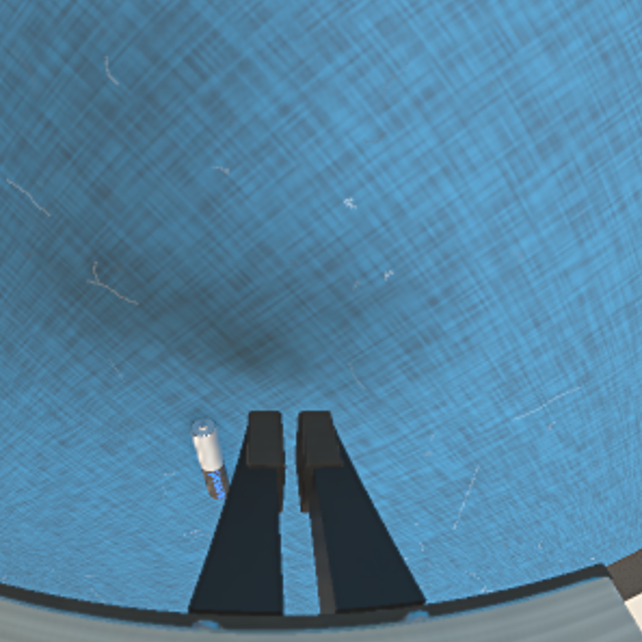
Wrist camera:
Is the surface at (154, 556) further left than the gripper is? (yes/no)
Answer:
Yes
What's the remaining forward stroke to the battery at (210, 457) (mm)?
Answer:
36mm
Gripper-to-battery at (210, 457) alignment offset, please. (Unit: mm)
Answer:
Left by 28mm, down by 38mm
How much more must the gripper move forward for its fingers to be level with the surface at (554, 517) (mm)?
Answer:
41mm
my fingertips and the surface at (426, 522): how far apart (mm)?
Answer:
133mm
Is the surface at (554, 517) positioned to the left or right of the gripper in this frame?
Answer:
Right
